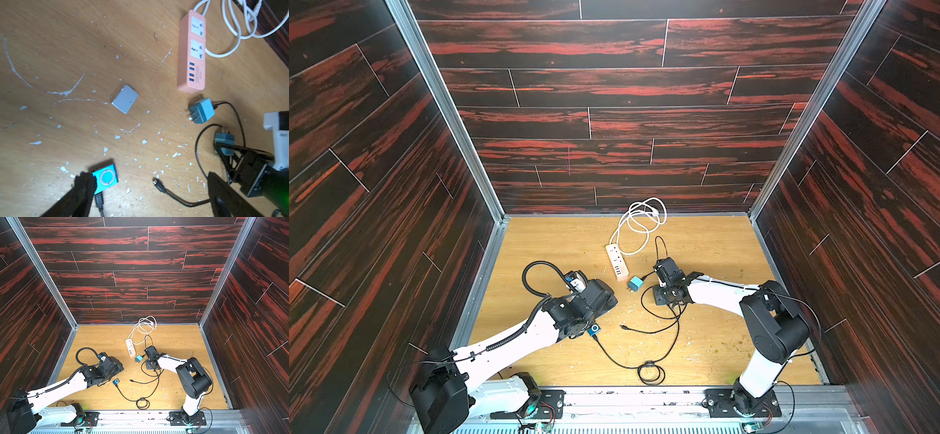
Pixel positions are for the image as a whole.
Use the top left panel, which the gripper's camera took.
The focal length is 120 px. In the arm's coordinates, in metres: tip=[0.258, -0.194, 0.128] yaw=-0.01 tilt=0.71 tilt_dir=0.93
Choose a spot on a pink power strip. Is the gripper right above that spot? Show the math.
Pink power strip: at (191, 56)
Going straight down, the gripper lands at: (116, 148)
Gap right in the picture: about 0.137 m
Gap up in the picture: about 0.162 m
Picture right, in the arm's axes = (cos(yaw), sin(yaw)) = (cos(-0.01), sin(-0.01)) = (1.000, -0.010)
Picture up, in the arm's axes = (-sin(yaw), cos(yaw)) = (0.010, 1.000)
Move = gap right * picture right + gap up * picture up = 0.137 * (1.000, -0.010) + 0.162 * (0.010, 1.000) = (0.139, 0.161) m
Goal = tip + move = (0.258, -0.194) + (0.139, 0.161) = (0.397, -0.033) m
Distance to move = sqrt(0.139^2 + 0.161^2) = 0.213 m
Lined up (within 0.02 m)? 0.213 >= 0.02, so no
